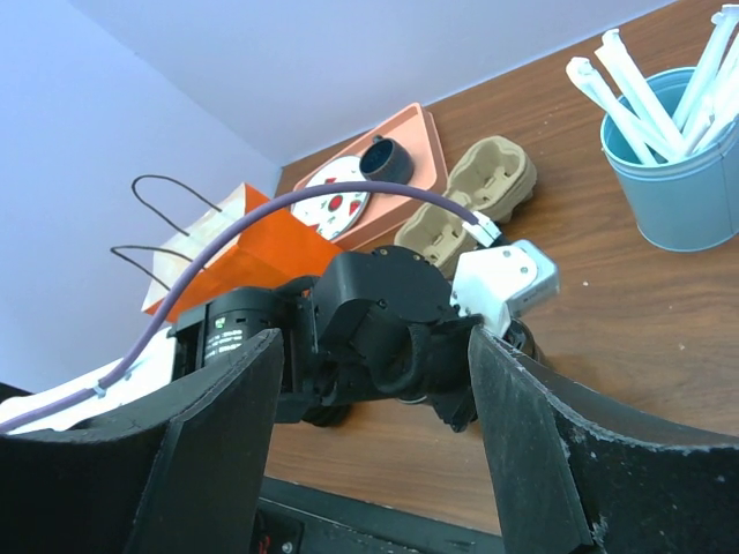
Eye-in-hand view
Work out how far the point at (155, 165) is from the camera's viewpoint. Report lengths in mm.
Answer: roughly 920 mm
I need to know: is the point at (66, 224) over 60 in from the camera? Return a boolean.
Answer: false
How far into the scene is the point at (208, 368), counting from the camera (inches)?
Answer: roughly 4.2 in
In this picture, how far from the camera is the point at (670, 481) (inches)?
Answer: roughly 2.0 in
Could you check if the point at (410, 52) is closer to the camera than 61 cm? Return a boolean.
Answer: false
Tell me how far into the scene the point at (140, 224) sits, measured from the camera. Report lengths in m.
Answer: roughly 0.884 m
